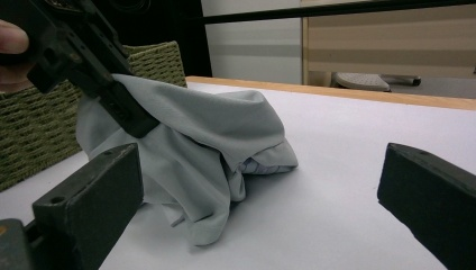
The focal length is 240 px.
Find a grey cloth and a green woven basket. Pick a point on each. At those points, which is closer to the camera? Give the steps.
Grey cloth: at (217, 140), depth ≈ 22.0 cm
Green woven basket: at (38, 143), depth ≈ 35.4 cm
Comparison: 22.0 < 35.4
Closer: grey cloth
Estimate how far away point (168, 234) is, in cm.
23.2
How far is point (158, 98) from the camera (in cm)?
20.1
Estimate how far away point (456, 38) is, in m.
1.072
